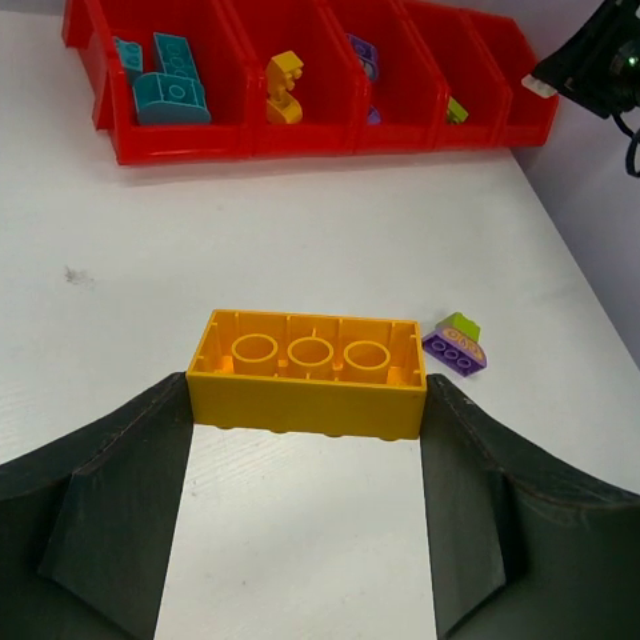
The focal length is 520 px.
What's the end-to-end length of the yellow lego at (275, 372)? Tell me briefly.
Approximately 63 mm.
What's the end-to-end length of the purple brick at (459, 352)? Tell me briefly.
Approximately 61 mm.
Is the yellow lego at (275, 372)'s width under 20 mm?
no
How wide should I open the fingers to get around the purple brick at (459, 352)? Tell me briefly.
Close to 34 mm.
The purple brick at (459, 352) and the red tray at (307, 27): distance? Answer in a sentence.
It comes to 365 mm.
